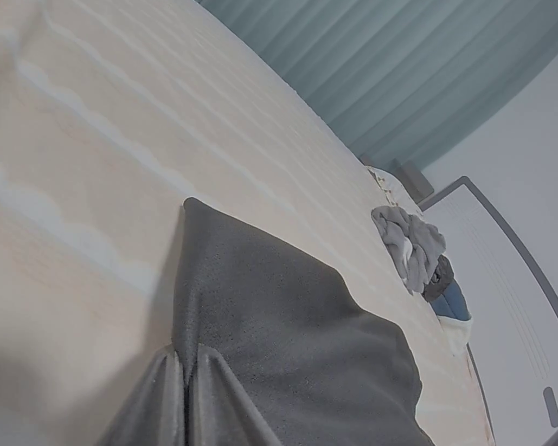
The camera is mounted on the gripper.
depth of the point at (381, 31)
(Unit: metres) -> The point at (381, 31) sits about 1.373 m away.
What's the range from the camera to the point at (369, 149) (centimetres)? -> Depth: 184.3 cm.
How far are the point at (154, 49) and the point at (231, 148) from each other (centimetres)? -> approx 15.3 cm
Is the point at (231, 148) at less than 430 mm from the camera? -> yes
